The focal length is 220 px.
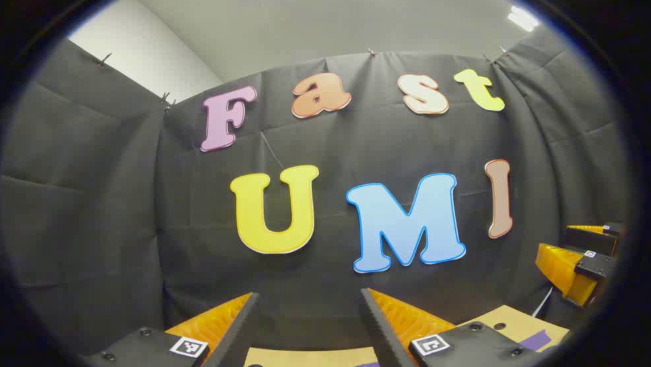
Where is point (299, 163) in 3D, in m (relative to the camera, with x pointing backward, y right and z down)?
(-0.858, -0.106, -0.095)

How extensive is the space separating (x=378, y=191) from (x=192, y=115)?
3.826ft

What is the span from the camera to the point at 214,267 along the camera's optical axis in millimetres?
783

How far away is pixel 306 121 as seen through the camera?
916 millimetres

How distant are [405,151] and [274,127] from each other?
591mm

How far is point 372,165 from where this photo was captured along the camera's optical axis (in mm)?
789

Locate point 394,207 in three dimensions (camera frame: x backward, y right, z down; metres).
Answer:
(-0.709, 0.243, 0.090)

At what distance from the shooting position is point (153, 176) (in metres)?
0.975

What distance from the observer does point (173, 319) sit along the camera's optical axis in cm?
73.0

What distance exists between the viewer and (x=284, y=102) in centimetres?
97.9

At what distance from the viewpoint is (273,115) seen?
3.161ft

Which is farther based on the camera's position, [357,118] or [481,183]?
[357,118]

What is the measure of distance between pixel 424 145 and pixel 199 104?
1267mm

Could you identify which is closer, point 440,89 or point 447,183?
point 447,183

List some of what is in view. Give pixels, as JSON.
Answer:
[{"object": "table", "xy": [298, 365]}]

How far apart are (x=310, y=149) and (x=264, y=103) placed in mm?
424

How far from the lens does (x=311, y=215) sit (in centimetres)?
78.0
